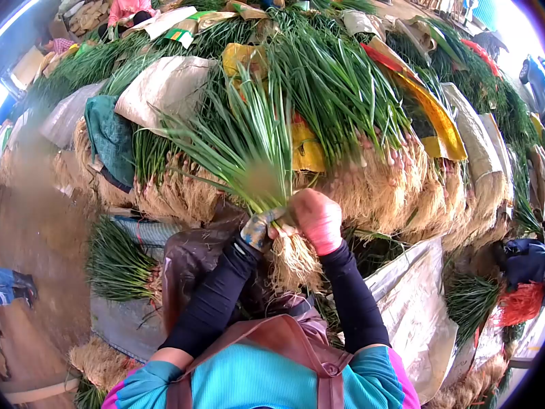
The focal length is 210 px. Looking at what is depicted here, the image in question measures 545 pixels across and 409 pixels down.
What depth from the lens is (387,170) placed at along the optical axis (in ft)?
1.39

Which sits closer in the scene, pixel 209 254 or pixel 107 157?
pixel 209 254

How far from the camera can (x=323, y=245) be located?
361mm

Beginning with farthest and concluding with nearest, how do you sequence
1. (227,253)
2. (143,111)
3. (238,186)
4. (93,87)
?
(93,87) → (143,111) → (238,186) → (227,253)

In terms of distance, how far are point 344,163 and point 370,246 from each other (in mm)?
395

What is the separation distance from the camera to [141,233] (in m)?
0.75

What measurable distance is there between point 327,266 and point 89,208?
3.889 ft

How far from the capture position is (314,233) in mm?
361

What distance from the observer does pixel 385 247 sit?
76.4 cm

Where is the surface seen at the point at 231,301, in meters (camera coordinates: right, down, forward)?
(-0.072, 0.180, 0.353)

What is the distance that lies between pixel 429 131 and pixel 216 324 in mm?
681

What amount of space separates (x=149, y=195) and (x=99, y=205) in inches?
24.02

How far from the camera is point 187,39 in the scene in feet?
2.66

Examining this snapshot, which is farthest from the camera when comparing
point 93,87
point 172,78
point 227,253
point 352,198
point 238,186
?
point 93,87

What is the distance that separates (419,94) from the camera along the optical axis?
475 millimetres

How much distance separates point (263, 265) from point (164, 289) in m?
0.22

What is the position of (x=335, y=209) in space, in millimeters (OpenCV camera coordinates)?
(113, 9, 367)

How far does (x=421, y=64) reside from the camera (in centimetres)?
72.6

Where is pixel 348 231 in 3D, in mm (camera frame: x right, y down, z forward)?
(225, 81, 585)

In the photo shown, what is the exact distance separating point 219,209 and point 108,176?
18.57 inches

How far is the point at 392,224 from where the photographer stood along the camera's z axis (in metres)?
0.51

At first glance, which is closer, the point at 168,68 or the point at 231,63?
the point at 231,63

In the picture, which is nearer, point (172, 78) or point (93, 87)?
point (172, 78)
